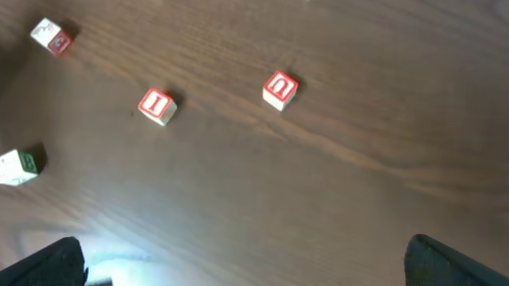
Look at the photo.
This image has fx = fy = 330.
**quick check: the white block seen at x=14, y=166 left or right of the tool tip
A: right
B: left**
B

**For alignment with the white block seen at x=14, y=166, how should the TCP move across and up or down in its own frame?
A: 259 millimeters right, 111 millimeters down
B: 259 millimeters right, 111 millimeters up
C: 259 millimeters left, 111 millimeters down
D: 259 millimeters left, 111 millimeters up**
C

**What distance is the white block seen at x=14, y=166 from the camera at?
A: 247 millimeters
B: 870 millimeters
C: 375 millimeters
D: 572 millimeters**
C

